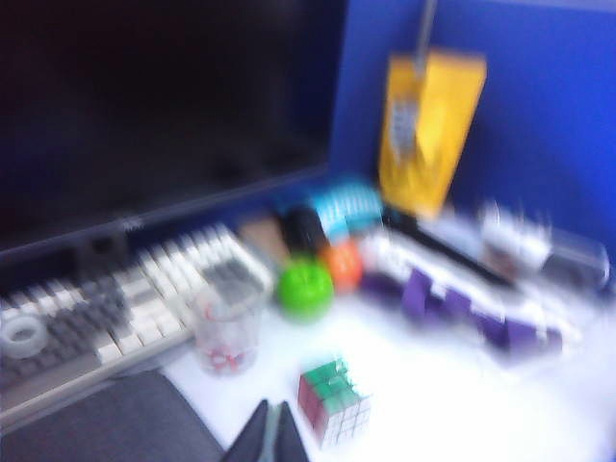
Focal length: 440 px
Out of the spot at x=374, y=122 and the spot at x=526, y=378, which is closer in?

spot at x=526, y=378

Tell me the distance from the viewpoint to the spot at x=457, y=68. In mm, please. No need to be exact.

738

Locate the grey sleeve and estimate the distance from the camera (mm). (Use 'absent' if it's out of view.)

absent

